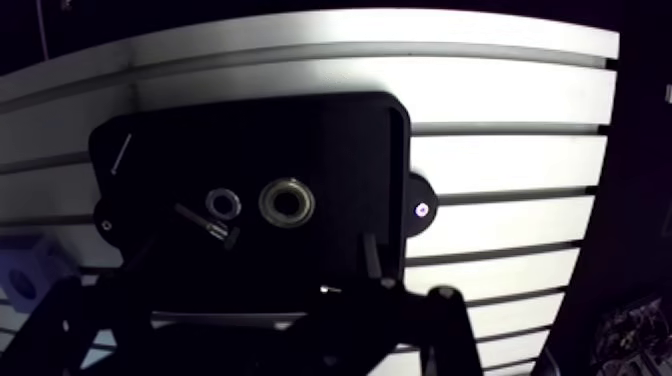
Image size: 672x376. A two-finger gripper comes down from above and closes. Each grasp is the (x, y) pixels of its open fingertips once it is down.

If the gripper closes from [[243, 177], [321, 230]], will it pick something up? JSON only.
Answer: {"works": true}

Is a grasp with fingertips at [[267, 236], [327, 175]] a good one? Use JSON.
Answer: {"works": true}

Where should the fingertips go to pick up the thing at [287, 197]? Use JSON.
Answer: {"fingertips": [[243, 193], [330, 207]]}

